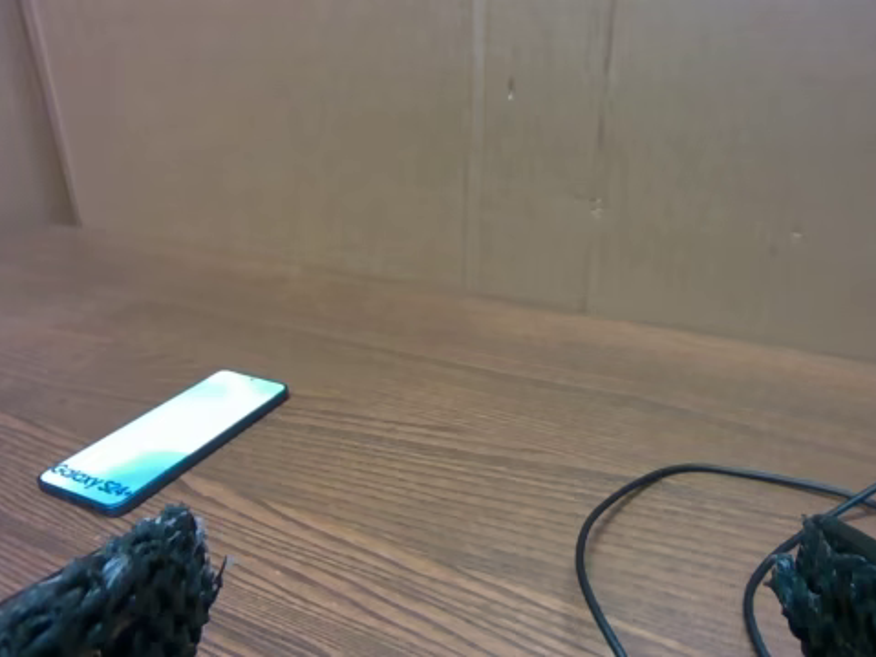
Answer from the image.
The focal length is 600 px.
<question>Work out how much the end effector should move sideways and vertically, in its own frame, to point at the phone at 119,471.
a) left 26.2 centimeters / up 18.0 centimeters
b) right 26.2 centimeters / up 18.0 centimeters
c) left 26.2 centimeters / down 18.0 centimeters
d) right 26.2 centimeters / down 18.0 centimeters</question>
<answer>c)</answer>
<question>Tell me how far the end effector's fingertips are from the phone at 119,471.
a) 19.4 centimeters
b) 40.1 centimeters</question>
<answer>b)</answer>
